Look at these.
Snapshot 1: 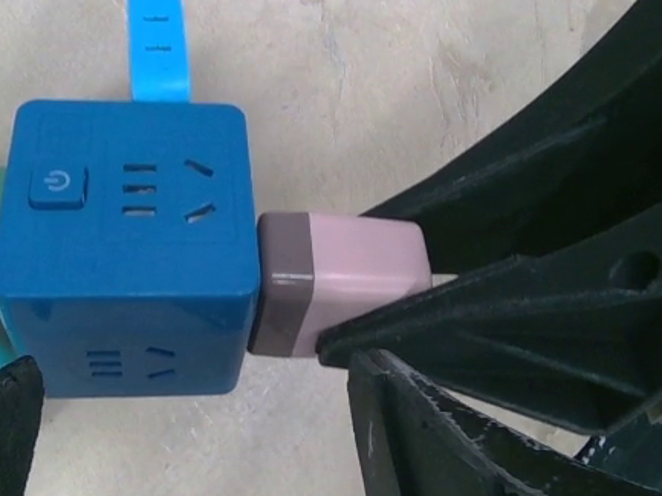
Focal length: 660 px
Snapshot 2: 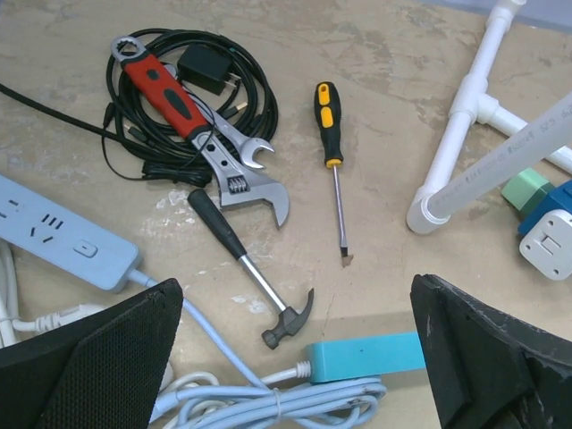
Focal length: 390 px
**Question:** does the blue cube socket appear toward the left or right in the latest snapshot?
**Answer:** Right.

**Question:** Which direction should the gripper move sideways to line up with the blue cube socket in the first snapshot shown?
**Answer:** Left.

